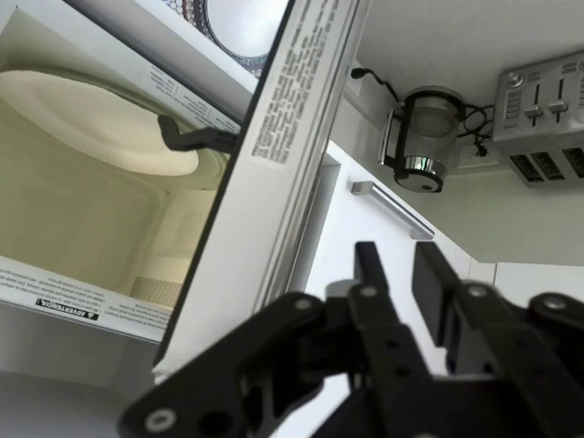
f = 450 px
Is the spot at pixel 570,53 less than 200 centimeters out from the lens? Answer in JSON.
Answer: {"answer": true}
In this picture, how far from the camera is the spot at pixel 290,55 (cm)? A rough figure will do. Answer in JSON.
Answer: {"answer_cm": 19}
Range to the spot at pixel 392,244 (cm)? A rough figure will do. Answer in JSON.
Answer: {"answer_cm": 67}
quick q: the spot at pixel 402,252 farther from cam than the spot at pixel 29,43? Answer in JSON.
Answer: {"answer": true}
